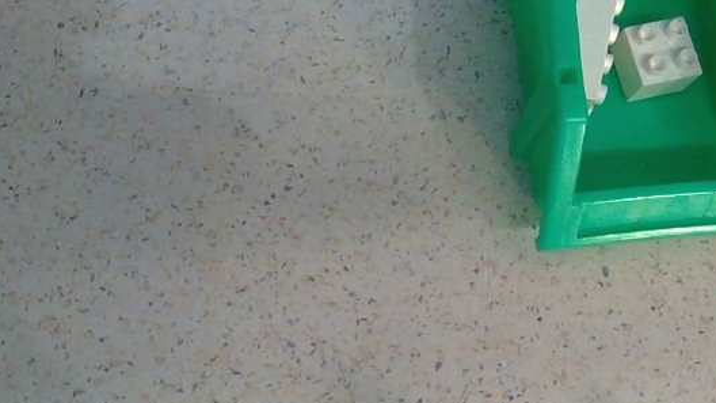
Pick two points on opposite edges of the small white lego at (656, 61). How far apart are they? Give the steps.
Real size ≈ 3.5 cm
Edges: (649, 24), (664, 94)
Size in the image = √((664 − 649)² + (94 − 24)²) = 72 px
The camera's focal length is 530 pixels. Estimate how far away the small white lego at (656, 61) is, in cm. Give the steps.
Distance from the camera = focal length × real size ÷ size in the image = 530 × 3.5 ÷ 72 = 25.8 cm
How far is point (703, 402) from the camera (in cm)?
25.3
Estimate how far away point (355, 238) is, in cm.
25.9
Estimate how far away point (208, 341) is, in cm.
24.8
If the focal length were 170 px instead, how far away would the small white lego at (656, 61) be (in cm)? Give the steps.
Distance from the camera = focal length × real size ÷ size in the image = 170 × 3.5 ÷ 72 = 8.3 cm
